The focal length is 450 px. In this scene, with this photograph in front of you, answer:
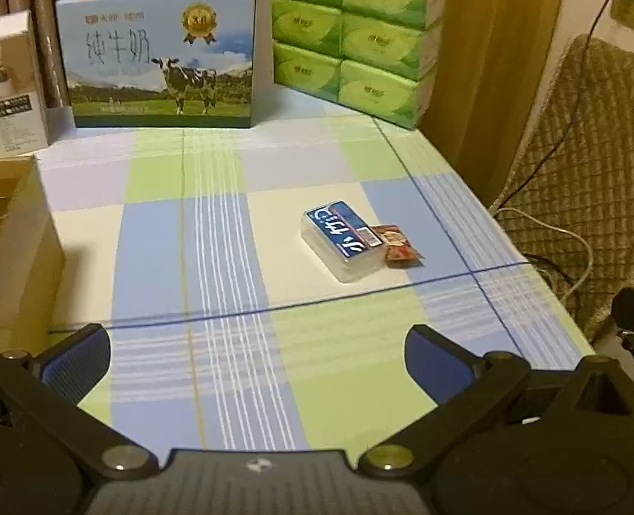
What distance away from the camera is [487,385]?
0.087 meters

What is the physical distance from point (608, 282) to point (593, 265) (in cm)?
5.1

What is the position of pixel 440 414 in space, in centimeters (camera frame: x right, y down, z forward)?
(2.3, 2.9, 7.7)

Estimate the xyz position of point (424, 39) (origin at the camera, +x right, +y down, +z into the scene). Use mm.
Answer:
(161, -304, 579)

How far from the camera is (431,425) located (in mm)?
74

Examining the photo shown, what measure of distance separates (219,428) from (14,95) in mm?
496

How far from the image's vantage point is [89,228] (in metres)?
0.455

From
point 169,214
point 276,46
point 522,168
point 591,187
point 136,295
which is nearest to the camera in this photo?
point 136,295

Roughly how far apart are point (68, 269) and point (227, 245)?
0.557 feet

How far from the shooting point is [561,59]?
78.6 centimetres

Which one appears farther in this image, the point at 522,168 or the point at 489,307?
the point at 522,168

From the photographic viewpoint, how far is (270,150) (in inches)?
23.66

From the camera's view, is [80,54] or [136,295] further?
[80,54]

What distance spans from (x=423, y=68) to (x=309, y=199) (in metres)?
0.286

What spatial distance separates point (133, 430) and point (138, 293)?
14.2 cm

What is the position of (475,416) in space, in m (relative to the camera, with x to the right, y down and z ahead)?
(0.030, 0.029, 0.076)

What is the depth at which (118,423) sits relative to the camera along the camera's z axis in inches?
12.29

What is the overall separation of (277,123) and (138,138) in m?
0.209

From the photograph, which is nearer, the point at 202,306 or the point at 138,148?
the point at 202,306

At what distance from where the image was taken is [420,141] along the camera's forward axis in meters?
0.665

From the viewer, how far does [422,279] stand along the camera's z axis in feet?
1.530

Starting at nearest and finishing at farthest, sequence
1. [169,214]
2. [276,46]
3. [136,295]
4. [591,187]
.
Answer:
[136,295] < [169,214] < [276,46] < [591,187]

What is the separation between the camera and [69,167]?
1.738 ft
